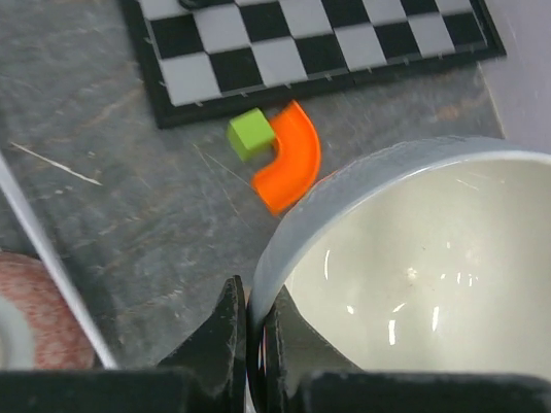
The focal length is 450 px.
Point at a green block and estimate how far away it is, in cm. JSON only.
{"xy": [251, 134], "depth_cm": 32.1}
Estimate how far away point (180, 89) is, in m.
0.322
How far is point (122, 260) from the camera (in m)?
0.309
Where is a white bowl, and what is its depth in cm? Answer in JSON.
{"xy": [457, 256], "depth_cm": 16.7}
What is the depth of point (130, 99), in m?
0.334
